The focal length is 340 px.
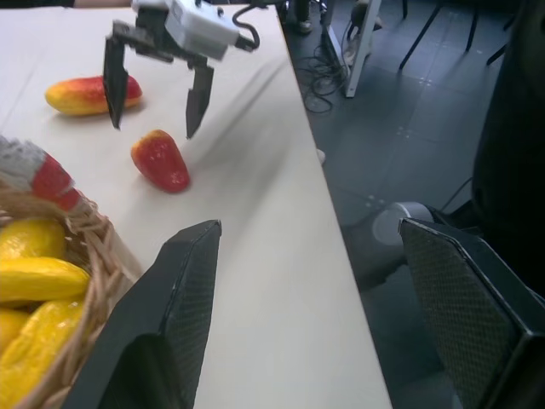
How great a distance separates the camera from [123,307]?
0.06 metres

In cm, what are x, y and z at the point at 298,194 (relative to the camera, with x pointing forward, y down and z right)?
(36.4, -1.2, 2.9)

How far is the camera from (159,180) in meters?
0.35

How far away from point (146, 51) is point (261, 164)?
16.2 cm

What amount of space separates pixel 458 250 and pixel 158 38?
29.5 centimetres

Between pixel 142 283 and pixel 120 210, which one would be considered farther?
pixel 120 210

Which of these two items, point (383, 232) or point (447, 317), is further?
point (383, 232)

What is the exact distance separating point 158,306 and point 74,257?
0.25 m

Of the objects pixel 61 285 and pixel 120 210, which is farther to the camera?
pixel 120 210

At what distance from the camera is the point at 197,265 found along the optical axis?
7.5 centimetres

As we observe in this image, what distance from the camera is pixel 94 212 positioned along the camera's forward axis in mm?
214

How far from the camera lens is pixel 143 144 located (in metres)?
0.35

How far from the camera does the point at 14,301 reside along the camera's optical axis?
223mm

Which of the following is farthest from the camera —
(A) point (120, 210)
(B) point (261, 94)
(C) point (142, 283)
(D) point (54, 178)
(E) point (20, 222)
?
(B) point (261, 94)

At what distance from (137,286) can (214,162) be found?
333 millimetres

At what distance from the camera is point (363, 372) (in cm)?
25.7

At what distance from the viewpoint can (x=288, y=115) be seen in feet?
1.46

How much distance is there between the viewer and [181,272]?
68mm

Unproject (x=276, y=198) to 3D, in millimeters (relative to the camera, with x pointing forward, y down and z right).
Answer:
(360, -8, 5)

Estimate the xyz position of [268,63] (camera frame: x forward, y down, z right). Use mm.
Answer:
(527, -224, -4)

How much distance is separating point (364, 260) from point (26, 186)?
45.0 cm

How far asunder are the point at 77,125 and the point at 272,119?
25.0 cm

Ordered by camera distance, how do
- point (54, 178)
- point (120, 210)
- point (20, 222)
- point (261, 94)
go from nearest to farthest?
point (54, 178), point (20, 222), point (120, 210), point (261, 94)
